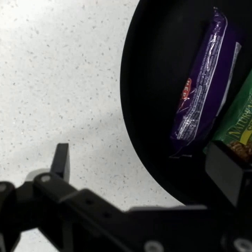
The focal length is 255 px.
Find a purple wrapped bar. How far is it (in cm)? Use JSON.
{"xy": [205, 87], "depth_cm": 24.2}
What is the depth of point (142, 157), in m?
0.228
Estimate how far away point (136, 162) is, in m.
0.297
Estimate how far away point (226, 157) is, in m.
0.136
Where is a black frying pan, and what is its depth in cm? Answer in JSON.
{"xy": [150, 105], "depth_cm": 27.1}
